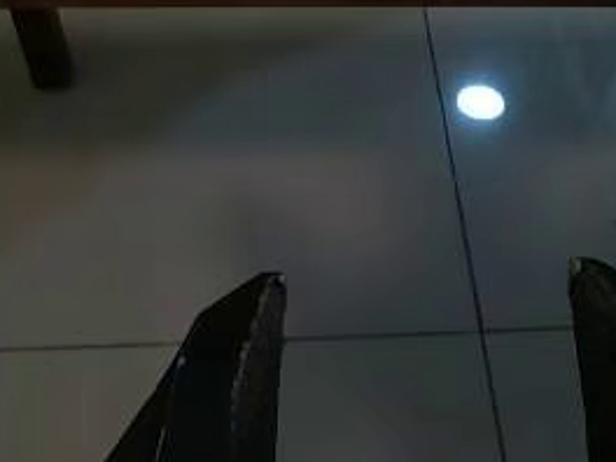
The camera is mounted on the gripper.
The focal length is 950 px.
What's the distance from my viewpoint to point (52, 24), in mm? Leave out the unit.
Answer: 1111
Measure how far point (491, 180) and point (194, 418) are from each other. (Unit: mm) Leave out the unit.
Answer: 1032
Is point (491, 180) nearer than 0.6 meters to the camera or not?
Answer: no
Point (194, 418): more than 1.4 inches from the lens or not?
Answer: yes
